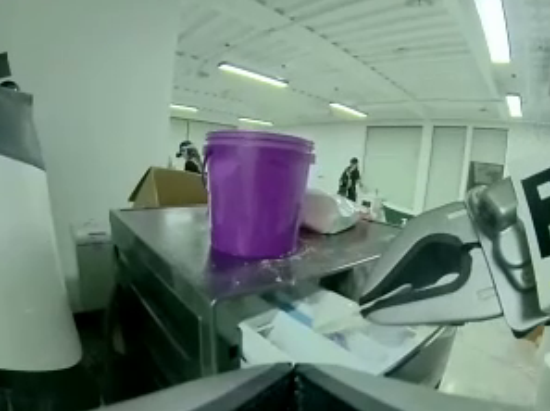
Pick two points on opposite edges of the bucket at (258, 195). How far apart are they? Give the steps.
Physical size ≈ 13.4 cm
Edge pixels: (208, 197), (304, 197)
Apparent size = 304 − 208 = 96 px
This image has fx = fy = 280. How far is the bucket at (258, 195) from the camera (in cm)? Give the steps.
Depth = focal length × physical size / apparent size = 280 × 13.4 / 96 = 39.1 cm
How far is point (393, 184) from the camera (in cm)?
505.9
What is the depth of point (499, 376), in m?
1.569
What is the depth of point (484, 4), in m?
1.349
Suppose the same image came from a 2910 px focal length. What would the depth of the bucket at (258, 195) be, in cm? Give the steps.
Depth = focal length × physical size / apparent size = 2910 × 13.4 / 96 = 406.2 cm
